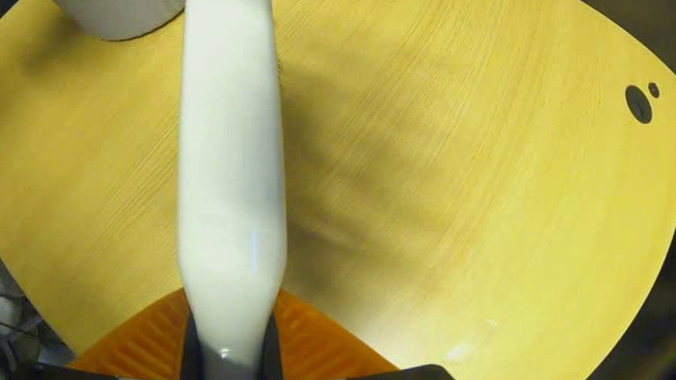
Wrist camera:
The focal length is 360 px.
Depth of the surface at 50,300 from the viewer?

18.6 centimeters

Measure how far the surface at 50,300 and the surface at 342,63 are from each other.

29.2 centimeters

Which of these two is further from the camera: the surface at 41,32, the surface at 71,136?

The surface at 41,32

Determine whether the surface at 395,79 is located at a distance greater than 30 centimeters from the camera. Return a boolean.

False

Please tell me the depth of the surface at 457,41 as seen from the camera.

23.3 centimeters

